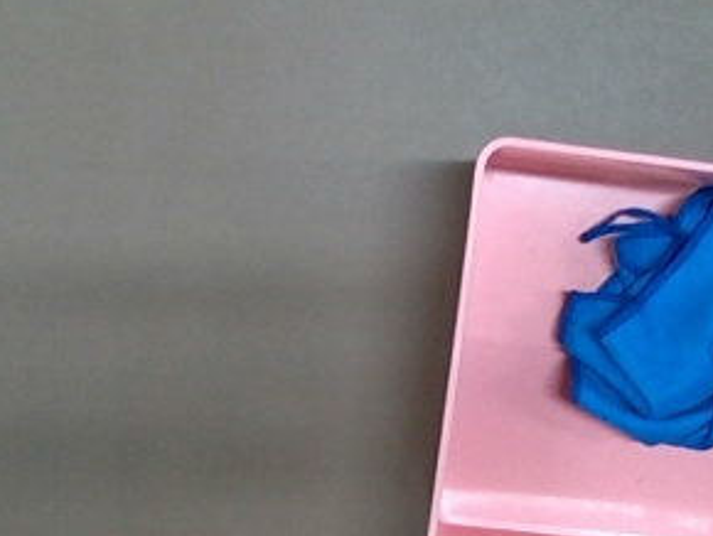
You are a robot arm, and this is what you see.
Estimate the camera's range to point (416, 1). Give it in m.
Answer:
0.545 meters
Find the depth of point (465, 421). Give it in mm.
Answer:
569 millimeters
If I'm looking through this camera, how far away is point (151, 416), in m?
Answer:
0.578 meters
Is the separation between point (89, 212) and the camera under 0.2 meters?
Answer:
no
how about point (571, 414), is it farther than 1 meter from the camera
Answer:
no
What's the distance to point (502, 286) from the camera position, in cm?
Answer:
55.9 centimeters
